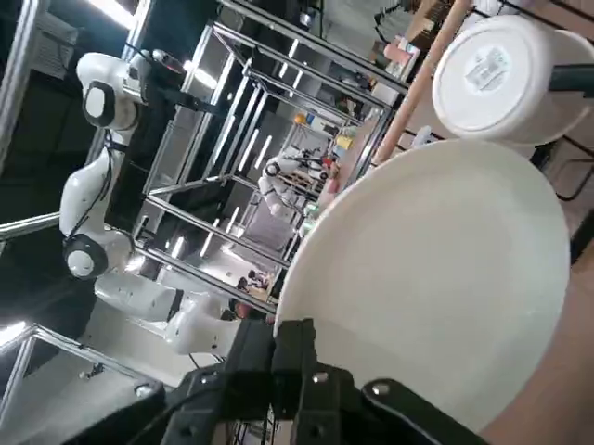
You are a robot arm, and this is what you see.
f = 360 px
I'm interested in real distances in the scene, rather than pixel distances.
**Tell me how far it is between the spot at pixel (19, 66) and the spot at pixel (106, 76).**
0.55 meters

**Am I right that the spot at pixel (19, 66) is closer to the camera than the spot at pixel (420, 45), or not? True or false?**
True

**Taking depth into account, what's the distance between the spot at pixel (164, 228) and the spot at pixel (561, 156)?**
6.17 meters

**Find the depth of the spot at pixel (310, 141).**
5.36 meters

